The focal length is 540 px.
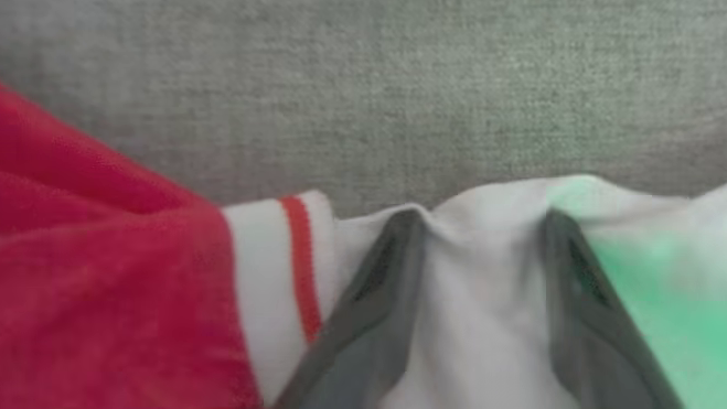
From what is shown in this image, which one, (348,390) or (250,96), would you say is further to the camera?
(250,96)

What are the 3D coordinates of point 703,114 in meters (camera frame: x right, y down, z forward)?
(0.064, -0.016, 0.093)

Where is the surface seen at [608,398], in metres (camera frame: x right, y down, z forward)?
(0.028, 0.023, 0.062)

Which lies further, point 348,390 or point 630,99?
point 630,99

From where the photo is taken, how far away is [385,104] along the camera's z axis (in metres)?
0.094

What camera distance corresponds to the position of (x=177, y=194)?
0.090m

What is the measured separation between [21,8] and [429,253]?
0.076m

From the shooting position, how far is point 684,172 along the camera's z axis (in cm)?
9.4

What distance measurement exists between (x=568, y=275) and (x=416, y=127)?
0.036 m

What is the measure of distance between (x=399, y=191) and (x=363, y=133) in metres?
0.012

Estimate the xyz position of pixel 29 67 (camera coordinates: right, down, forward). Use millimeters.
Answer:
(-53, -22, 95)

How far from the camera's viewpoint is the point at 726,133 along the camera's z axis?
0.093m

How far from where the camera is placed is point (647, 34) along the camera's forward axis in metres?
0.092

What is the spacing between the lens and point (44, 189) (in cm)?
8.7

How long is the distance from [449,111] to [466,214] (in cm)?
1.8

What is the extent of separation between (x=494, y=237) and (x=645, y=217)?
1.02 inches

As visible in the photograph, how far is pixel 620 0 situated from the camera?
3.61 inches

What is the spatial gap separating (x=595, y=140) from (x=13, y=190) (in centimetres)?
9.1

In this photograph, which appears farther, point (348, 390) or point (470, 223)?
point (470, 223)

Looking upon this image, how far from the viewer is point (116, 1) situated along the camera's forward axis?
94 millimetres

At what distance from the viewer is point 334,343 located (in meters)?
0.073
